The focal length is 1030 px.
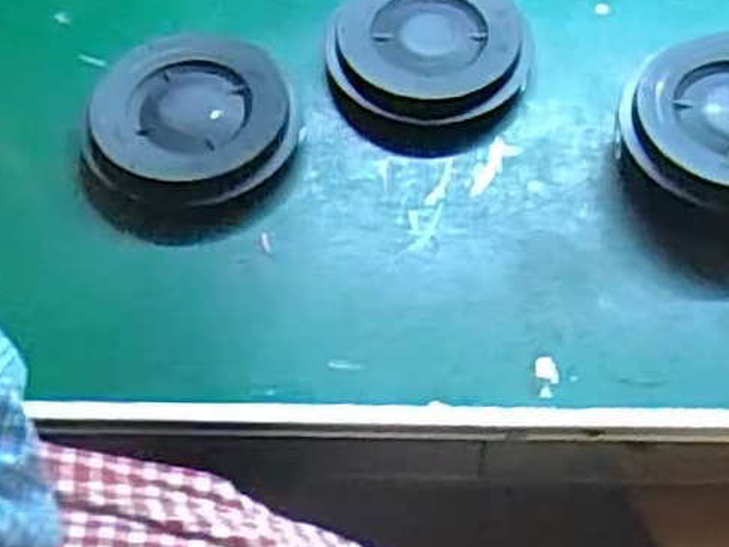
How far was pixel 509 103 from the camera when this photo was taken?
23.54 inches

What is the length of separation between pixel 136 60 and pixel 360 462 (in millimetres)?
282

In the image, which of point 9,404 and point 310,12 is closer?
point 9,404

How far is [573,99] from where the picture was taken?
0.614 m

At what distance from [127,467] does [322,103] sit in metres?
0.259

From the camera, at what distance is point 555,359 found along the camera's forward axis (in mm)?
523

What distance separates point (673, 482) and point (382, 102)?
297mm

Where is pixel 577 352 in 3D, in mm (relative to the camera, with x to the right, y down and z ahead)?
(110, 41, 525)

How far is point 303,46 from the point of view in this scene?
61.0 cm

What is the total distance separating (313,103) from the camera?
61.3 cm

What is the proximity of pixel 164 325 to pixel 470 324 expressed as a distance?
160 mm

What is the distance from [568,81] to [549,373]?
200 millimetres

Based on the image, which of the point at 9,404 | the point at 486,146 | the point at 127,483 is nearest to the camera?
the point at 9,404

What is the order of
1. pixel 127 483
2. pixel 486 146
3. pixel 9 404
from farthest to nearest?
pixel 486 146, pixel 127 483, pixel 9 404

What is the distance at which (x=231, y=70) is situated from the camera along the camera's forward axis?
0.598 m

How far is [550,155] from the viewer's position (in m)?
0.591

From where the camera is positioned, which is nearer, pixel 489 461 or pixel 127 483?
pixel 127 483

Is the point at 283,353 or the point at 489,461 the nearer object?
the point at 283,353

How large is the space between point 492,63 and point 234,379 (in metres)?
0.238

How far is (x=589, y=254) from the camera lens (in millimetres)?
555

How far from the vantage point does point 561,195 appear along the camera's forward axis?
576mm

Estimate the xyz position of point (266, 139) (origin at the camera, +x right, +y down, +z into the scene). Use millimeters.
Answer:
(-54, -74, 567)

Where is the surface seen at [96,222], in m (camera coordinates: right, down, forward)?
(-0.148, -0.028, 0.575)
